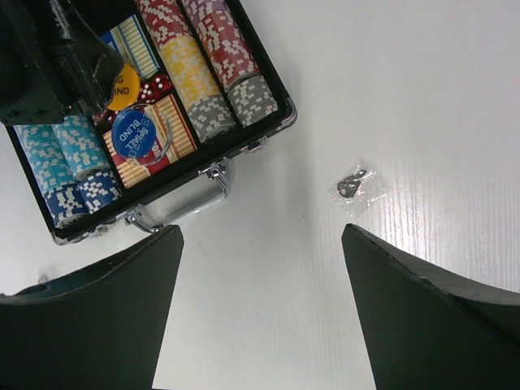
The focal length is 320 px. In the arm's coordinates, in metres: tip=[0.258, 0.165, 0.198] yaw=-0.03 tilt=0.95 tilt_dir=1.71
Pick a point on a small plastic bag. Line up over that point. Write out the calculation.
Small plastic bag: at (355, 185)
Where the gripper would land: (304, 221)
Error right in the image ≈ 0.051 m
Error up in the image ≈ 0.035 m
Image right, in the arm's axes = (cos(yaw), sin(yaw)) = (cos(-0.03), sin(-0.03)) = (1.000, -0.030)
Image up, in the arm's axes = (-sin(yaw), cos(yaw)) = (0.030, 1.000)
Move = error right · image right + error up · image up = 0.051 · (1.000, -0.030) + 0.035 · (0.030, 1.000) = (0.052, 0.033) m
New position = tip + move = (0.258, 0.165) + (0.052, 0.033) = (0.310, 0.198) m
Distance to move = √(0.052² + 0.033²) = 0.062 m
Lined up before the move (within 0.02 m)? 0.062 ≥ 0.02, so no
